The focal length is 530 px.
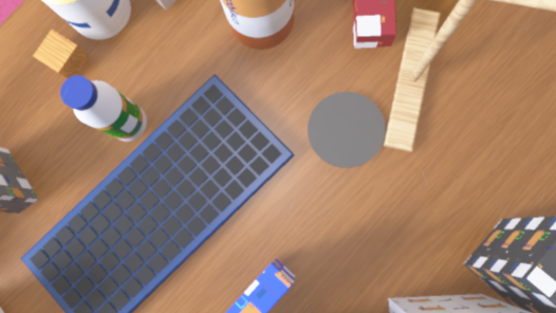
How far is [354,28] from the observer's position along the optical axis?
60.0 centimetres

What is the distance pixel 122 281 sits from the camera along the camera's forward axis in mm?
570

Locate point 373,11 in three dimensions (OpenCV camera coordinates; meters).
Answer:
(0.102, -0.156, 0.572)

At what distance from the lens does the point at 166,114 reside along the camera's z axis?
0.610 meters

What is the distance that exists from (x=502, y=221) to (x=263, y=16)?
32.7cm

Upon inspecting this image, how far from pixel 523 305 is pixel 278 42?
0.369 metres

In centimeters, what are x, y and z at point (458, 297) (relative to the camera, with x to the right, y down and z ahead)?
(18.3, 14.4, 54.8)

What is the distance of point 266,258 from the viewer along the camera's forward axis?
1.910 feet

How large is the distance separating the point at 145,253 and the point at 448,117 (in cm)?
36.5

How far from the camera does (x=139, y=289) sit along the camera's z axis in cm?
56.8

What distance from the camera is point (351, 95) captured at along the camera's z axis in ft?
1.960

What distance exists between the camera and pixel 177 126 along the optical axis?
590 mm

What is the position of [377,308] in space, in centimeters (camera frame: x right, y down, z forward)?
(10.6, 16.1, 56.9)

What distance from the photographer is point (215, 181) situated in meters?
0.582

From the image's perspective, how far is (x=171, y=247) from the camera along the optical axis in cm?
57.2
